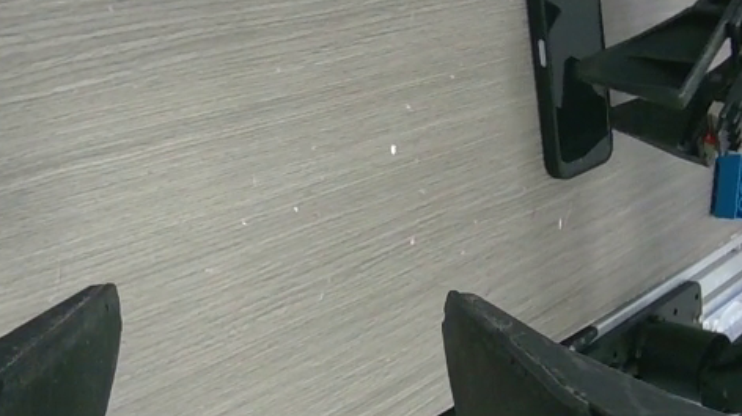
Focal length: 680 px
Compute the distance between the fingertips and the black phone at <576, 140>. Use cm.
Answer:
43.5 cm.
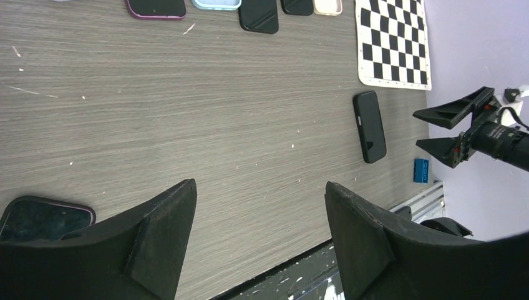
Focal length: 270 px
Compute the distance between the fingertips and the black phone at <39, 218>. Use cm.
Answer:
25.3 cm.
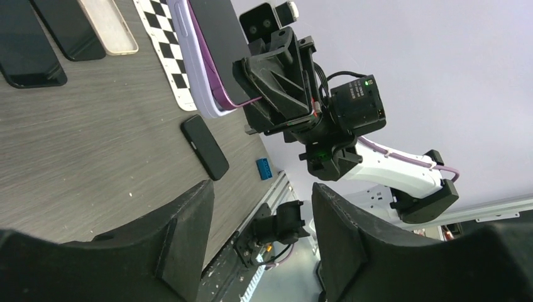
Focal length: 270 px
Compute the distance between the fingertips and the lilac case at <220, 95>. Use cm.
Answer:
5.9 cm.
